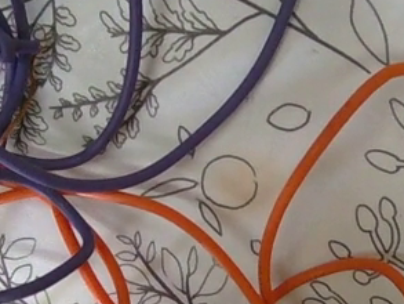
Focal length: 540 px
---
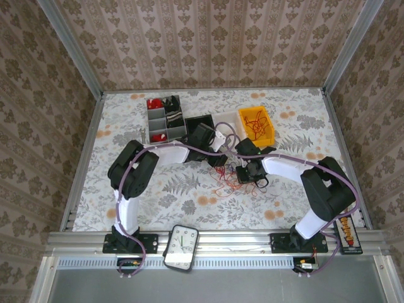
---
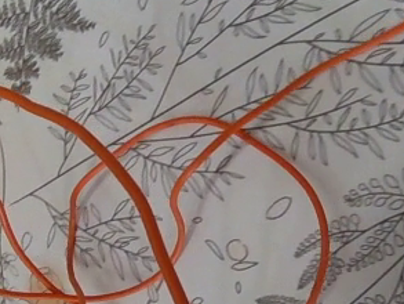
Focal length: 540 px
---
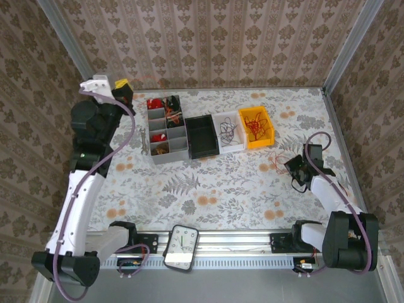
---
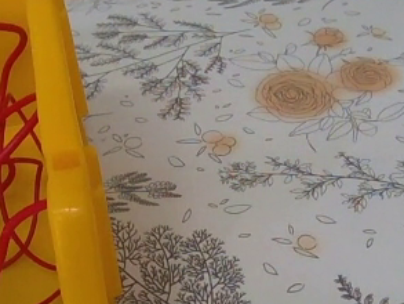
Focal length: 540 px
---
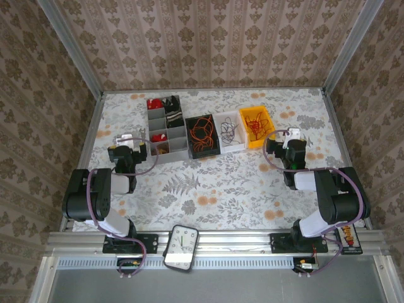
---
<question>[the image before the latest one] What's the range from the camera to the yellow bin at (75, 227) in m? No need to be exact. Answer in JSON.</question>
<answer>{"answer_m": 0.12}</answer>
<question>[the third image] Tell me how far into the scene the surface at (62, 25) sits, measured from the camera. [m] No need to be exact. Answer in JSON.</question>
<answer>{"answer_m": 0.17}</answer>
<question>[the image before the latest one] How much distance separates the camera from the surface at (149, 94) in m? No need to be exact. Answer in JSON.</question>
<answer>{"answer_m": 0.28}</answer>
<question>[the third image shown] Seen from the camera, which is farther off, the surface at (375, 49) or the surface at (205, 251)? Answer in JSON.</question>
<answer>{"answer": "surface at (205, 251)"}</answer>
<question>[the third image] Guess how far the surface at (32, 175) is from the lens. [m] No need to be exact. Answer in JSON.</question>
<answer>{"answer_m": 0.18}</answer>
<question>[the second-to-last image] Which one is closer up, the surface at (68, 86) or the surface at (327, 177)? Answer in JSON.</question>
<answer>{"answer": "surface at (68, 86)"}</answer>
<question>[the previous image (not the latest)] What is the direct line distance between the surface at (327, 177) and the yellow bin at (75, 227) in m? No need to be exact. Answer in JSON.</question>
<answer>{"answer_m": 0.14}</answer>
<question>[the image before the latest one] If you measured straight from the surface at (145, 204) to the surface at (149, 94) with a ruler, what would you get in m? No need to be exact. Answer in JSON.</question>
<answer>{"answer_m": 0.07}</answer>
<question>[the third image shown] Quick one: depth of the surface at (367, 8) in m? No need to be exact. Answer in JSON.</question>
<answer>{"answer_m": 0.12}</answer>
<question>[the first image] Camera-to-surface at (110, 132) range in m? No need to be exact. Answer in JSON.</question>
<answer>{"answer_m": 0.09}</answer>
